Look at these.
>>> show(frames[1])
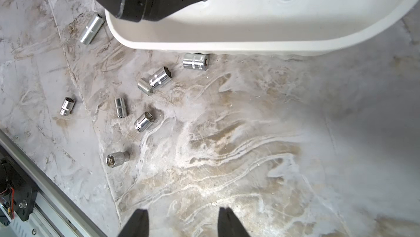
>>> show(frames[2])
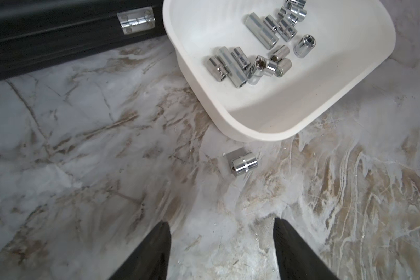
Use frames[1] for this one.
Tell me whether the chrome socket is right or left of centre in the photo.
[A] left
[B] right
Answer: A
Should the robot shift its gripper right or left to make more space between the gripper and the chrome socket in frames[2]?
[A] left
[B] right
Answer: A
